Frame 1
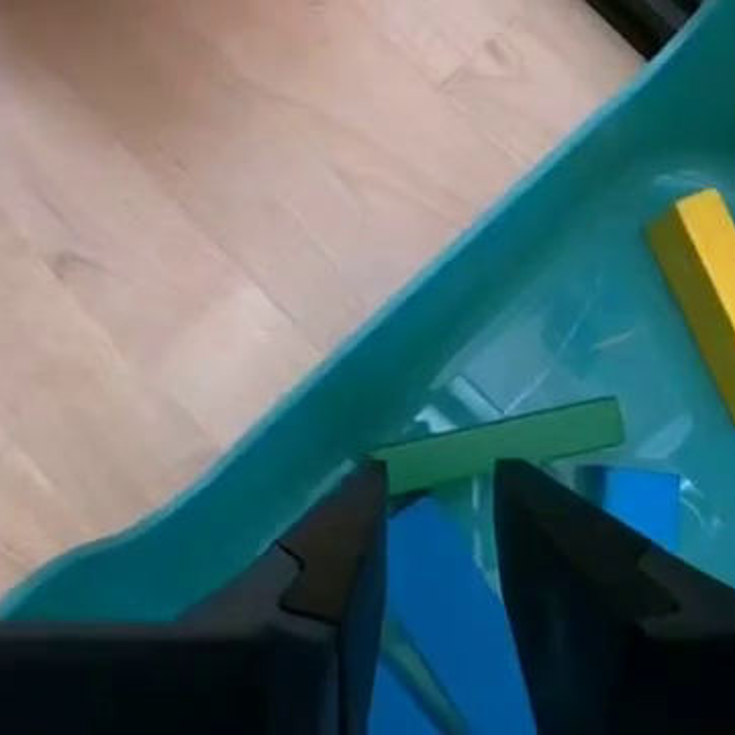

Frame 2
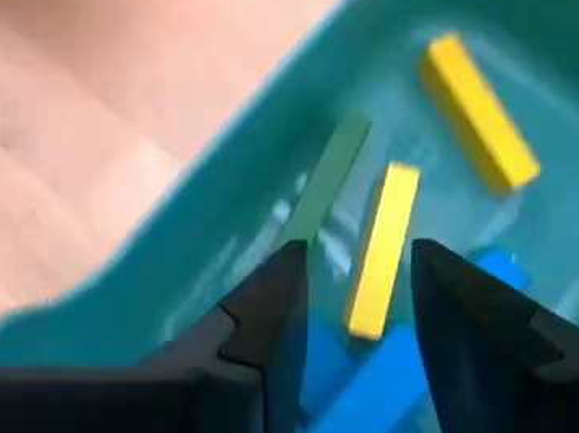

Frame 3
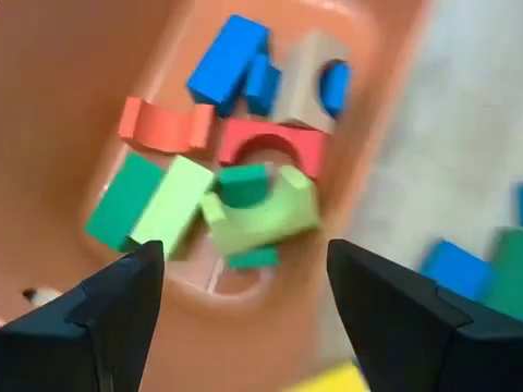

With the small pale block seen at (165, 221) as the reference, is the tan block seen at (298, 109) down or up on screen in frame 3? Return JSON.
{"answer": "up"}
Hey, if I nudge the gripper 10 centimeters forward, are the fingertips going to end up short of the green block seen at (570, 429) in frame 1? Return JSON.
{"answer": false}
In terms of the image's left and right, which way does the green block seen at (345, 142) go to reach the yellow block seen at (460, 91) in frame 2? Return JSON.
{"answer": "right"}
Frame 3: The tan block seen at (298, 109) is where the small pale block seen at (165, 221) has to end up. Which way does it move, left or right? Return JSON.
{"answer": "right"}
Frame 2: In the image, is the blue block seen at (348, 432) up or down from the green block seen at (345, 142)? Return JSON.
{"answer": "down"}
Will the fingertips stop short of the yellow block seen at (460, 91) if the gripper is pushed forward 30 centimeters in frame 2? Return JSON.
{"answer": false}
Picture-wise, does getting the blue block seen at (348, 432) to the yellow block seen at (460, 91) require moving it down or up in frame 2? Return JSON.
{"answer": "up"}
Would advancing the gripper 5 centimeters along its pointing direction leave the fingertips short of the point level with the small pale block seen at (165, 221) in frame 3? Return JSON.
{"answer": true}
